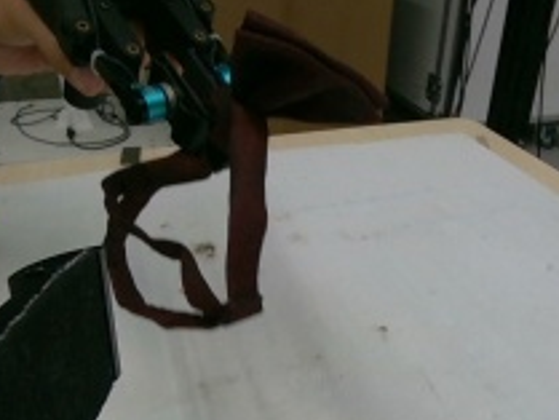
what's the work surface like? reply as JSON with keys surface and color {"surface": "tabletop", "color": "white"}
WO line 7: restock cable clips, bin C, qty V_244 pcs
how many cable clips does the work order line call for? V_244 pcs
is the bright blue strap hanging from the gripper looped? The strap is dark brown, not blue
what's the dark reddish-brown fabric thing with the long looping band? A bow tie
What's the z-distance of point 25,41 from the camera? ~306 mm.
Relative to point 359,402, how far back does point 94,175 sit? ~272 mm.
